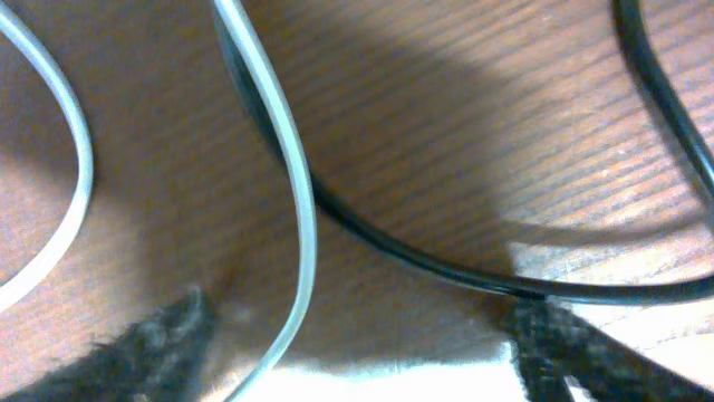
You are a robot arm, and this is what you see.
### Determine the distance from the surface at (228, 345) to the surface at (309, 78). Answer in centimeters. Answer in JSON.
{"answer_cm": 7.7}

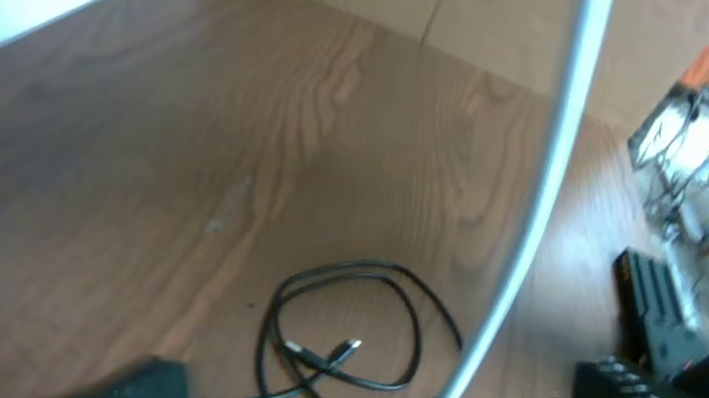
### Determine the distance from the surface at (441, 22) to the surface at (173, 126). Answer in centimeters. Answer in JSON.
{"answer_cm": 49.5}

